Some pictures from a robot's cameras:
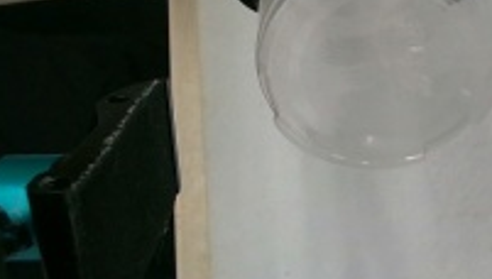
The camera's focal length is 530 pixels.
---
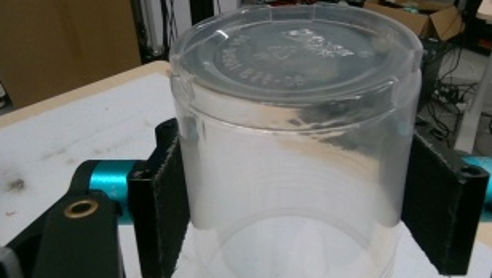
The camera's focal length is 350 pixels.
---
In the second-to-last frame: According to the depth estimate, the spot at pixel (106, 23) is 48.6 cm from the camera.
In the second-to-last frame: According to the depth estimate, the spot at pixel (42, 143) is 40.8 cm from the camera.
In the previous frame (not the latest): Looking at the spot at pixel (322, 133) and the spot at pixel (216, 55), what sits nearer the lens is the spot at pixel (322, 133).
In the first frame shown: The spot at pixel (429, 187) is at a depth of 23.1 cm.
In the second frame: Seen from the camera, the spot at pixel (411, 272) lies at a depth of 35.0 cm.
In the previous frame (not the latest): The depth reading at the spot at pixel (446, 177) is 23.1 cm.
